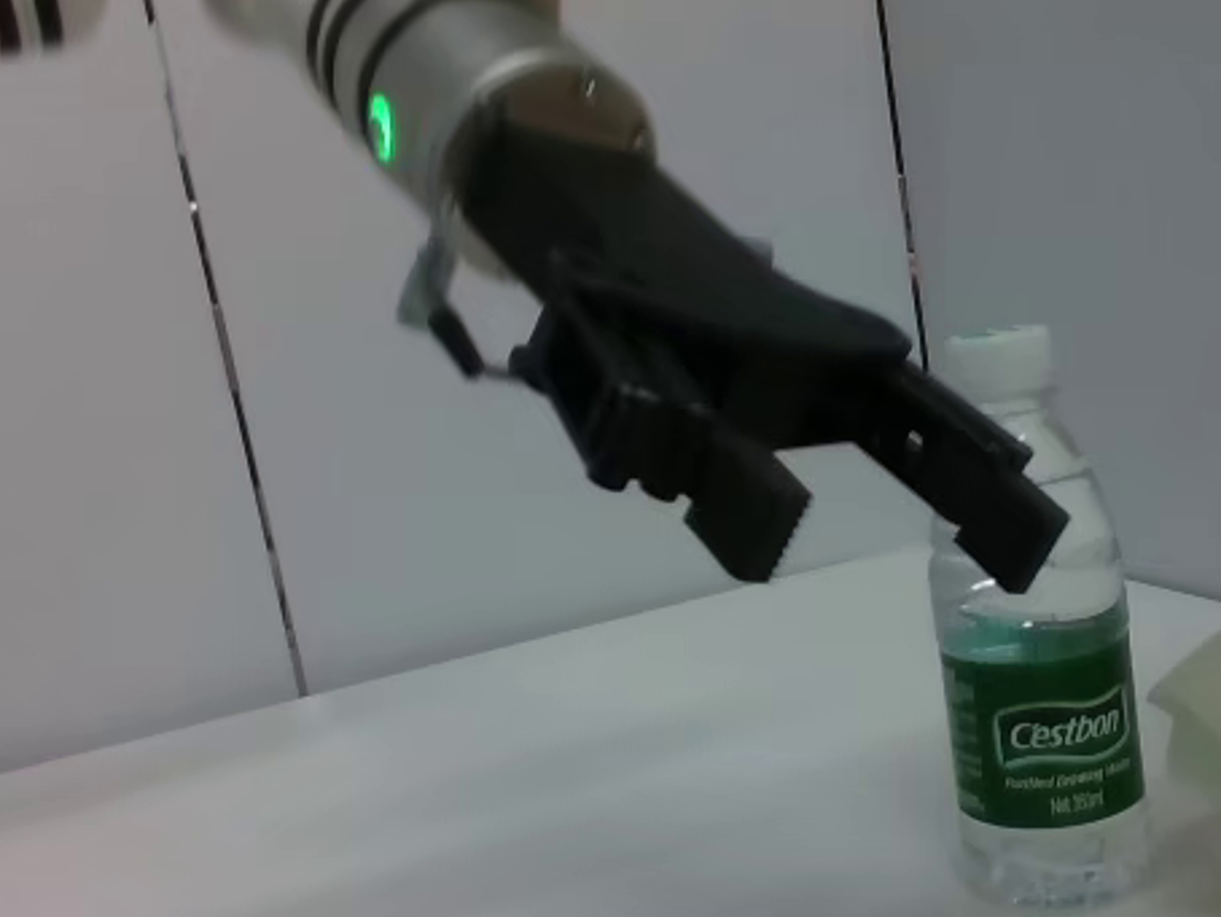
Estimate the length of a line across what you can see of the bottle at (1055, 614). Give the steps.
Physical size ≈ 5.8 cm
Edges: (936, 628), (1129, 606)
Apparent size = √((1129 − 936)² + (628 − 606)²) = 194 px
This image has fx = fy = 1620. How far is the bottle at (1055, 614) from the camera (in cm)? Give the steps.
Distance from the camera = focal length × physical size / apparent size = 1620 × 5.8 / 194 = 48.4 cm
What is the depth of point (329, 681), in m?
0.895
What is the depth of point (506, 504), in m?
0.917
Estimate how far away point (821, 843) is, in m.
0.580
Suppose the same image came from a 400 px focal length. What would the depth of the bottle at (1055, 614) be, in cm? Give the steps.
Distance from the camera = focal length × physical size / apparent size = 400 × 5.8 / 194 = 12.0 cm
